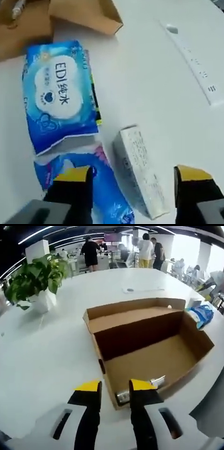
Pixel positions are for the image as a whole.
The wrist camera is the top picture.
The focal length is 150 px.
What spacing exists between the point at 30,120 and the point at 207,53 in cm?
46.3

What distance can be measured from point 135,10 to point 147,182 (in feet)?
1.517

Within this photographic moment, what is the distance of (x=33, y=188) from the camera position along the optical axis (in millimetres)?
186

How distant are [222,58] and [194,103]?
24.7cm

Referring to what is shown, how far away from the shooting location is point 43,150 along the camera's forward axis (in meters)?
0.183

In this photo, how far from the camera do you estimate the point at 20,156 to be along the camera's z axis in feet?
0.665

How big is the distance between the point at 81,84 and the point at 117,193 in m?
0.161

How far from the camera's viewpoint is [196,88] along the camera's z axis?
0.951 feet

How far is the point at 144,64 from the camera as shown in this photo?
0.297 meters

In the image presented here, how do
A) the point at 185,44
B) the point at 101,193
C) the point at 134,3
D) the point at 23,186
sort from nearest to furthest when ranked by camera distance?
the point at 101,193 → the point at 23,186 → the point at 185,44 → the point at 134,3

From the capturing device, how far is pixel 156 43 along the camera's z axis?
33.0 cm

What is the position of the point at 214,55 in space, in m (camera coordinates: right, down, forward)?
(0.307, -0.171, 0.351)

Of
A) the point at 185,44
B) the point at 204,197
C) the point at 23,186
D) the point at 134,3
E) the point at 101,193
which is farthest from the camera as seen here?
the point at 134,3

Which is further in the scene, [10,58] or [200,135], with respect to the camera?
[10,58]

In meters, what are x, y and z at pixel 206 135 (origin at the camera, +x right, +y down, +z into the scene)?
(0.181, 0.048, 0.248)

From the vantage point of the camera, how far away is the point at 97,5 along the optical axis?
0.355 m

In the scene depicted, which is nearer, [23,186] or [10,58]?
[23,186]

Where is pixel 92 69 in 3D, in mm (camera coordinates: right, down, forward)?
(-39, -82, 279)

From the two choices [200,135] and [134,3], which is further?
[134,3]

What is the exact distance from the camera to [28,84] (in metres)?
0.218

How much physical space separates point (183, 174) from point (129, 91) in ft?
0.651

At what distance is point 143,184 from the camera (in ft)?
0.494

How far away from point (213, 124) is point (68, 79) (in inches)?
11.44
